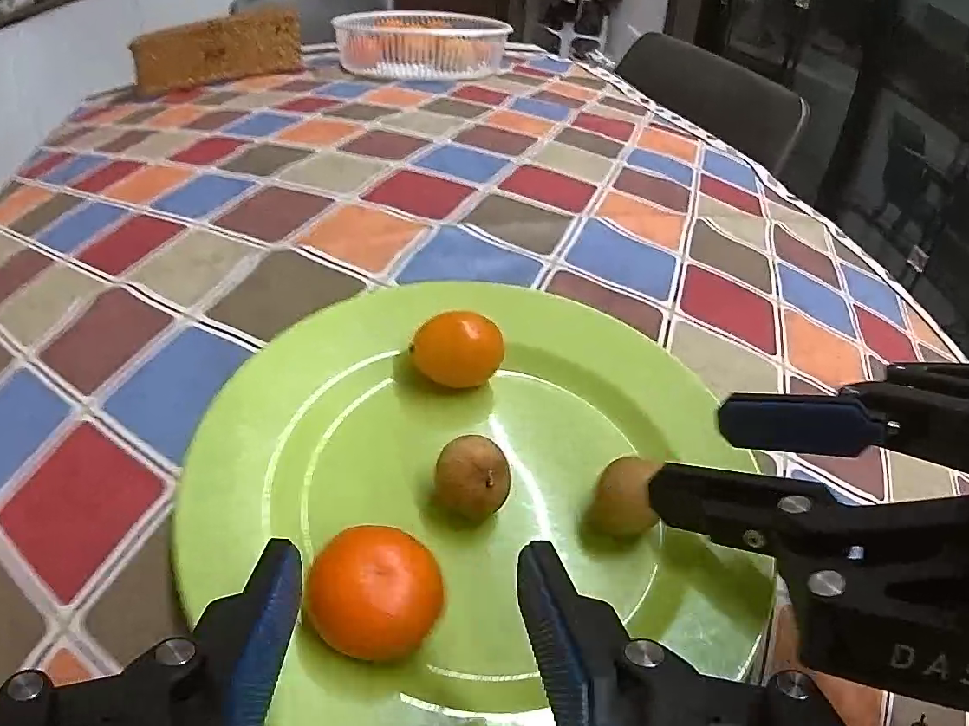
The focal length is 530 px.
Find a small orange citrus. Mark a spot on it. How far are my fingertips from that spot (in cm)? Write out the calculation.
Where the fingertips would meet: pixel (408, 557), depth ~ 13.1 cm
Small orange citrus: pixel (373, 588), depth ~ 13.6 cm
Forward = object depth - fingertip depth = 13.6 - 13.1 = 0.5 cm
Right of the fingertips ~ -0.9 cm
Down from the fingertips ~ 1.0 cm
Distance = sqrt(forward**2 + right**2 + down**2) = sqrt(0.5**2 + (-0.9)**2 + 1.0**2) = 1.4 cm
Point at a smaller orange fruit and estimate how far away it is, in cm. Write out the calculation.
Location: (456, 350)
Edge pixels: (411, 350), (504, 350)
Size in pixels = 504 - 411 = 93 px
Physical size ~ 3.9 cm
Distance = focal length * physical size / size in pixels = 530 * 3.9 / 93 = 22.2 cm
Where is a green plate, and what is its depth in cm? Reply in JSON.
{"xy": [326, 432], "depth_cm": 20.6}
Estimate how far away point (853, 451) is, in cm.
12.0
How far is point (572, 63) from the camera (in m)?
0.76
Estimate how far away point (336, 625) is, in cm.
13.5
